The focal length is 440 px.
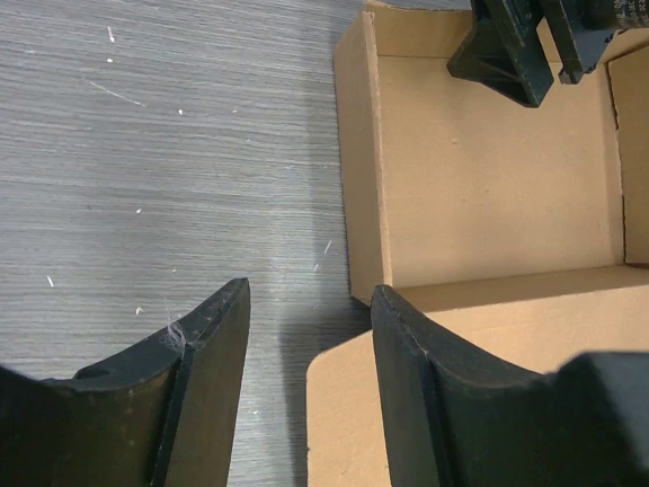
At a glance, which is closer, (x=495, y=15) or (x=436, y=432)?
(x=436, y=432)

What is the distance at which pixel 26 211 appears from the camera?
270mm

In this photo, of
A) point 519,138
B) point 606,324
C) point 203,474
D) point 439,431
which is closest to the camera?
point 439,431

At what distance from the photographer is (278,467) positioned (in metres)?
0.31

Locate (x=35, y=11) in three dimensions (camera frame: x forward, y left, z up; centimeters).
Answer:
(27.4, 18.6, 14.9)

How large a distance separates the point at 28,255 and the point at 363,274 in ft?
0.70

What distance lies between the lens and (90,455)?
0.169ft

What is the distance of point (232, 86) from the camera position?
30.6 centimetres

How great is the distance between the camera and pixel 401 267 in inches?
13.18

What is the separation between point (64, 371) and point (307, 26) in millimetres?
288

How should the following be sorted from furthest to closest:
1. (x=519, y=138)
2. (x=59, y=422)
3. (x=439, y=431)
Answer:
1. (x=519, y=138)
2. (x=439, y=431)
3. (x=59, y=422)

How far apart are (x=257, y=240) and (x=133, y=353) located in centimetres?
22.3

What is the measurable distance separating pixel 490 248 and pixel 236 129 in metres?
0.22

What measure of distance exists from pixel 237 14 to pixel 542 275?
0.31 m

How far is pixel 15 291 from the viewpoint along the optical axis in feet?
0.88

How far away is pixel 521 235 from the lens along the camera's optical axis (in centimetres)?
36.3

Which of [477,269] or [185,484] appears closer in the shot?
[185,484]

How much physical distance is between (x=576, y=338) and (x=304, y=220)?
8.31 inches

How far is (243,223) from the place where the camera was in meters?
0.30

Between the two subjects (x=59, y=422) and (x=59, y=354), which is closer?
(x=59, y=422)

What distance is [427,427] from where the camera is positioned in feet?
0.25

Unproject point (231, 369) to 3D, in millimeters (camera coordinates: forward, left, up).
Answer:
(118, 25, -34)

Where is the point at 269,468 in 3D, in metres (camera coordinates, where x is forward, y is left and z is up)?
(0.305, 0.038, -0.155)
